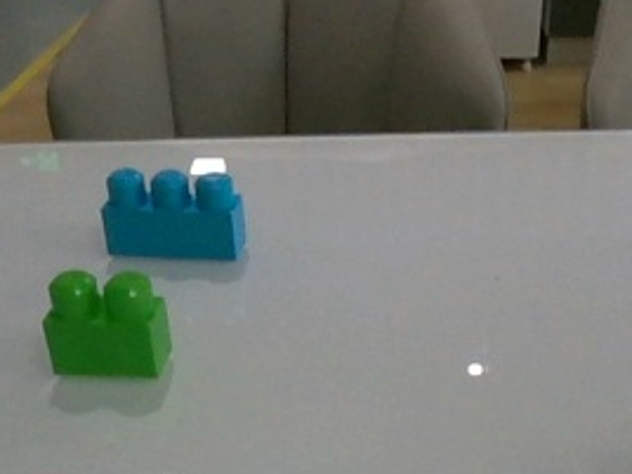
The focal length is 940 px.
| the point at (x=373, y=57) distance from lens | 101.4 centimeters |
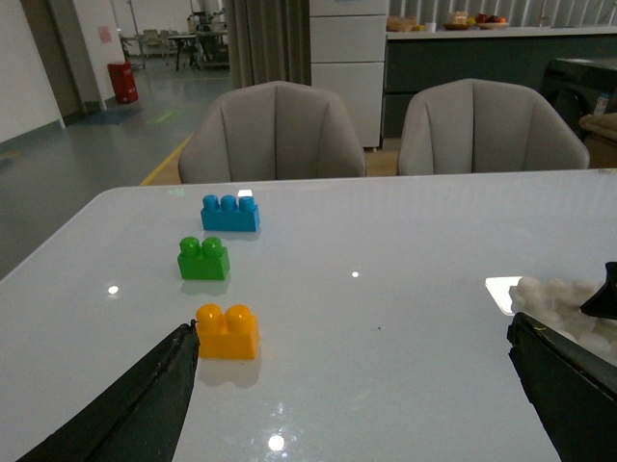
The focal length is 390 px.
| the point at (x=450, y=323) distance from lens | 46.0 centimeters |
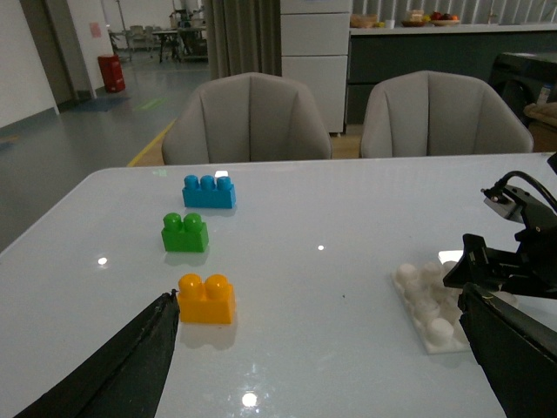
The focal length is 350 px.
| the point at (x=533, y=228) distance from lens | 34.5 centimeters |
